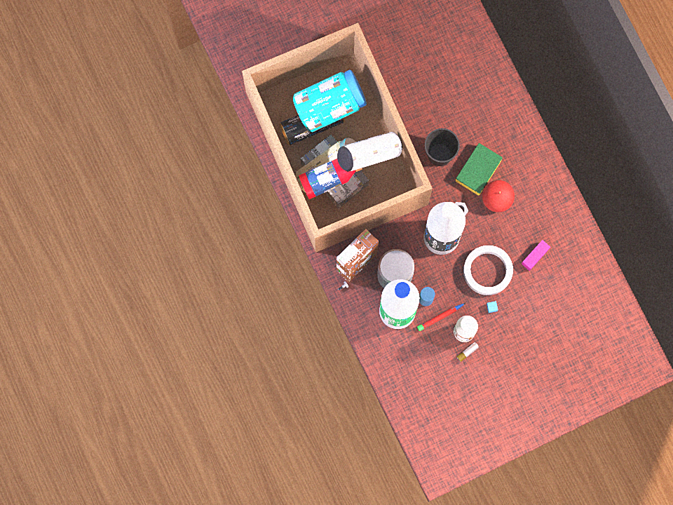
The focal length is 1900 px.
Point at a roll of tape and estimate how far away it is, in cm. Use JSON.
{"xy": [498, 254], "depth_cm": 398.2}
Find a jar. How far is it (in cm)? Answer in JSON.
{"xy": [329, 100], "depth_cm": 390.5}
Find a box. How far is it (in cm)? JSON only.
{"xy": [357, 255], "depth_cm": 383.5}
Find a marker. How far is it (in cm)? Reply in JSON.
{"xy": [439, 317], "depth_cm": 397.2}
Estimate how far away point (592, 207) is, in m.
4.804
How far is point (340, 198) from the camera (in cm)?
397.1
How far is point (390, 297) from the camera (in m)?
3.763
